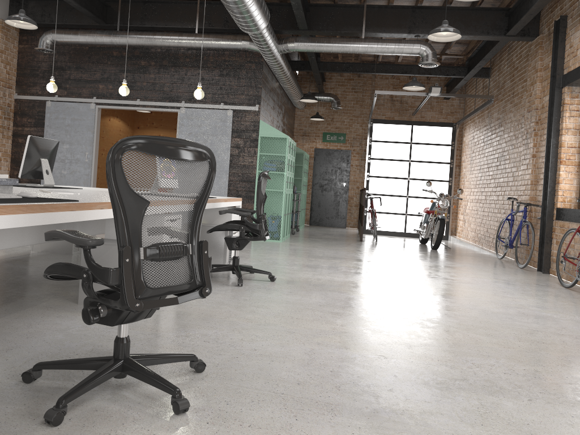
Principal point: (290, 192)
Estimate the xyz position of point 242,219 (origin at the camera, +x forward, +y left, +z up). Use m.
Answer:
(8.73, 0.82, -0.48)

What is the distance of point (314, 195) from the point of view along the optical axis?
1358cm

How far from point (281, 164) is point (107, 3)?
417cm

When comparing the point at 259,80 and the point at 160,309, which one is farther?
the point at 259,80

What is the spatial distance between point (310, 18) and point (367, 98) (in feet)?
17.7

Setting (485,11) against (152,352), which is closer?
(152,352)

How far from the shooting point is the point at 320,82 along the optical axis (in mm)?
12167

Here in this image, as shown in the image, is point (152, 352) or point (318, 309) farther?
point (318, 309)

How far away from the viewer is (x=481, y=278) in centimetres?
607

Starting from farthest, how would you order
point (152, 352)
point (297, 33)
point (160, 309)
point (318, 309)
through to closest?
point (297, 33) > point (318, 309) > point (160, 309) > point (152, 352)

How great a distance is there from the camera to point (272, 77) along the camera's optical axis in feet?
31.7

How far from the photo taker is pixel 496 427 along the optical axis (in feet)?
6.70

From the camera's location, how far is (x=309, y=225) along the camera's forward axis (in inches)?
536

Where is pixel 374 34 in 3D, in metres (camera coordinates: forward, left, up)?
(8.23, -1.38, 2.59)

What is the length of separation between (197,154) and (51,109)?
8150 mm

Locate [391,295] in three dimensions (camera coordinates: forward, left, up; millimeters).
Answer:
(4642, -941, -956)

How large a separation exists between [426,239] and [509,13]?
481 centimetres

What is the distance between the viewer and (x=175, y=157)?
1.99 metres

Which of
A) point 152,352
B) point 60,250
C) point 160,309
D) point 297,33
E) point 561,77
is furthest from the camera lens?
point 297,33

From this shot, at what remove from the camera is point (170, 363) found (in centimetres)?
251

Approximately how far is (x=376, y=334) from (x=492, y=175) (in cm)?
768

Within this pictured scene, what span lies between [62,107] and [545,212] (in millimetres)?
8211

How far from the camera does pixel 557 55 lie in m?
7.01
